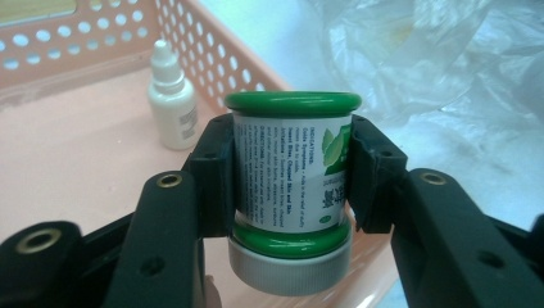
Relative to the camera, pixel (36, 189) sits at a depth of 18.5 cm.
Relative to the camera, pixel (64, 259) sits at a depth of 5.4 cm.
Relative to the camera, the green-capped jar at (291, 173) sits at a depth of 8.4 cm.
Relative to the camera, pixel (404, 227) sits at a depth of 7.4 cm.
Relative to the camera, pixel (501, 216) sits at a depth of 22.1 cm.
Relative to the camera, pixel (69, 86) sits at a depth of 23.8 cm.
